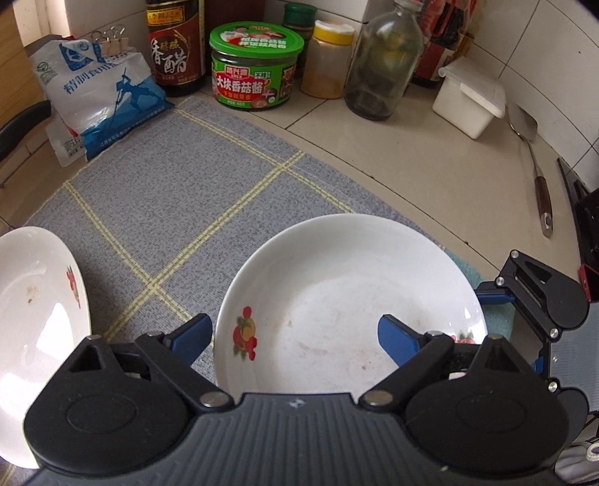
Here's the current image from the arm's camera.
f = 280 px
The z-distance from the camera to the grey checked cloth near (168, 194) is twenty-one centimetres.
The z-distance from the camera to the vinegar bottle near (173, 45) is twenty-two centimetres.
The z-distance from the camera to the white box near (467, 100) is thirty centimetres.
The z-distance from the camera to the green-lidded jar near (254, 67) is twenty-three centimetres.
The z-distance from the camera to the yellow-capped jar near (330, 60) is twenty-seven centimetres.
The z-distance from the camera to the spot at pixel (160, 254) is nineteen centimetres.
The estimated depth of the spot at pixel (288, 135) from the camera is twenty-seven centimetres.
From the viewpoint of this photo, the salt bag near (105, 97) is twenty centimetres away.
